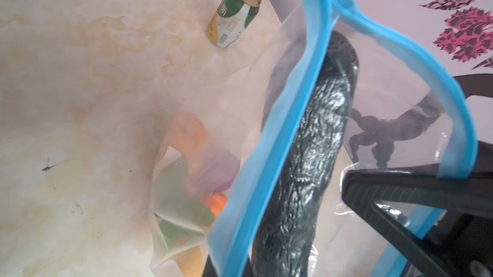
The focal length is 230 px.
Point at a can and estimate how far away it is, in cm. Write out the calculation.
Position in the image: (236, 12)
Edge pixels: (219, 6), (249, 22)
Size in pixels = sqrt((249 - 219)^2 + (22 - 6)^2) = 34 px
Actual size: about 6.2 cm
Distance = focal length * actual size / size in pixels = 230 * 6.2 / 34 = 41.9 cm
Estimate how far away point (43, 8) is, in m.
0.33
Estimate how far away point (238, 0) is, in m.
0.39
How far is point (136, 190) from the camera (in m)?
0.31
